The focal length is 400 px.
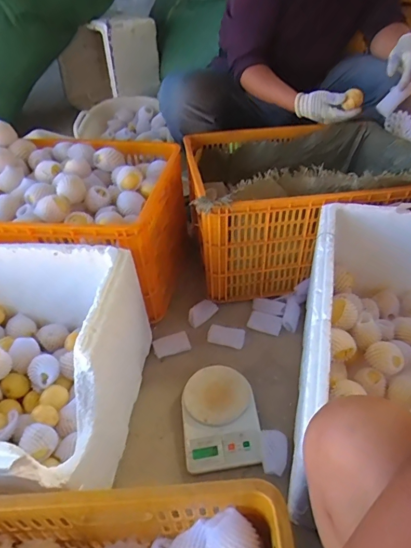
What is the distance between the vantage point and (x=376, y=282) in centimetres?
99.9

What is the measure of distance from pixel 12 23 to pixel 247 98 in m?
0.98

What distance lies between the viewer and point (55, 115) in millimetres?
2271

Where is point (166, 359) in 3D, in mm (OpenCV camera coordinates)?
(-94, 206, 975)

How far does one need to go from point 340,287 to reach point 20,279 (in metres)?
0.72

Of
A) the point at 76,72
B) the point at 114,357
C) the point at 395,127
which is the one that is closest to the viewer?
the point at 114,357

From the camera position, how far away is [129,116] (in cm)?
179.2

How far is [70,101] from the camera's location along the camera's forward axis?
2154 millimetres

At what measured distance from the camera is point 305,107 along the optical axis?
1.04 meters

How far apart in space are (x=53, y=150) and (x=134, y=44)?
84.5 centimetres

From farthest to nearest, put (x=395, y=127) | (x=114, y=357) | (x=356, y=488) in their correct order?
(x=395, y=127) → (x=114, y=357) → (x=356, y=488)

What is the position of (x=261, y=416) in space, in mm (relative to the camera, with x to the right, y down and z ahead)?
(117, 297, 828)

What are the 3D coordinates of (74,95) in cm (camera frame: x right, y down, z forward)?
(-64.7, -88.7, 206.9)

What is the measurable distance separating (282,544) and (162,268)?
28.08 inches

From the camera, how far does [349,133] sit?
4.115 ft

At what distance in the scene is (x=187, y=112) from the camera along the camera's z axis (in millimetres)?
1124

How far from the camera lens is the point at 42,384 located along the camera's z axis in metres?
0.83

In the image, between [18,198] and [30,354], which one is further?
[18,198]

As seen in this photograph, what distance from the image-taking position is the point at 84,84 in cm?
200.4

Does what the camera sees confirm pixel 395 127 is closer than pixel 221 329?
No

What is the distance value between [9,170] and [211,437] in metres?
0.81

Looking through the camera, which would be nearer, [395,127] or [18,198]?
[18,198]

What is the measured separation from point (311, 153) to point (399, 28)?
396mm
